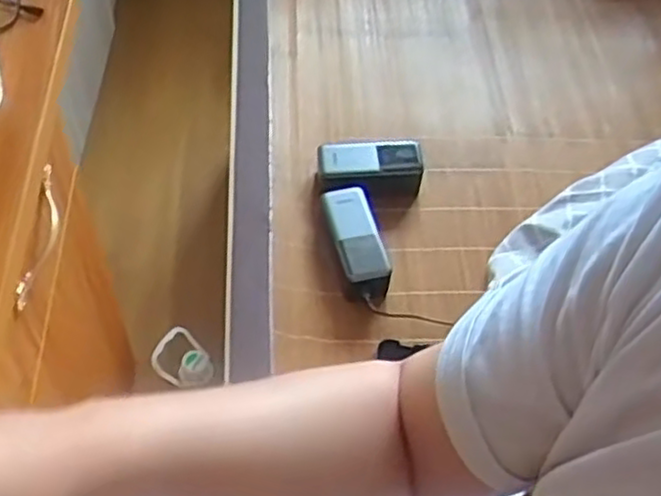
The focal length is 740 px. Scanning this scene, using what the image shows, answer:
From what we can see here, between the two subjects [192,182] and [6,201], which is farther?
[192,182]

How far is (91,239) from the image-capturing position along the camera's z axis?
2.616 feet

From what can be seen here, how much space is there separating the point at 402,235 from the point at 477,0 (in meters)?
0.47

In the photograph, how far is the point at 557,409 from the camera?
1.119 ft

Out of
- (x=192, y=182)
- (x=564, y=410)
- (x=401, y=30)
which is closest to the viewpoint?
(x=564, y=410)

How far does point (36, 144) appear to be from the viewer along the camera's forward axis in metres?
0.53

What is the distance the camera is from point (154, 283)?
1562 mm

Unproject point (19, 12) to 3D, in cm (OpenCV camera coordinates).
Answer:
(-24.6, -18.6, 57.9)

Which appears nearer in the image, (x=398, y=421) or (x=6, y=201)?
(x=398, y=421)

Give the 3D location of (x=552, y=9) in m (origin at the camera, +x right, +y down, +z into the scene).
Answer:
(0.338, -0.364, 1.139)

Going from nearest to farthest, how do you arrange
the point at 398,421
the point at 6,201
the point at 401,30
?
1. the point at 398,421
2. the point at 6,201
3. the point at 401,30

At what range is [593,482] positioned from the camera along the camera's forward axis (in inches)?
11.89

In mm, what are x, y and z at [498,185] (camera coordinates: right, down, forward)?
(213, -79, 944)

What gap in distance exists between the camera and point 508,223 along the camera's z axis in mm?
920

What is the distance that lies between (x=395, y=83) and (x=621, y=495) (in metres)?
0.87

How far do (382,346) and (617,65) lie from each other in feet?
2.12

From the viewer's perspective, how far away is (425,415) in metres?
0.45

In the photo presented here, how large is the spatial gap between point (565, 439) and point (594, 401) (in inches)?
1.28

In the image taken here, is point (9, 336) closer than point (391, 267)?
Yes

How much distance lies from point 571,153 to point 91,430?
79.6 cm

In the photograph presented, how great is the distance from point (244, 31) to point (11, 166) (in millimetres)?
620

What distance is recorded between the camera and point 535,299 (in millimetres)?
359

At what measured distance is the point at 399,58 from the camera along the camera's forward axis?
3.564 ft
